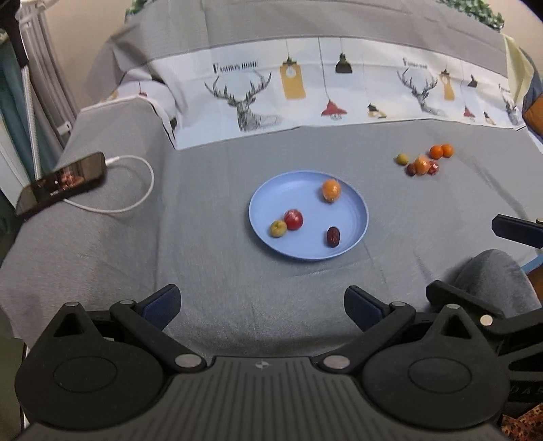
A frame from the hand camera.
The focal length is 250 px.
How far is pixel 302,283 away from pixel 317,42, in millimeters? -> 664 millimeters
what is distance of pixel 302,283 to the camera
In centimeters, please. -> 35.1 centimeters
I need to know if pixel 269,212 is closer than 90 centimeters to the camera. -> Yes
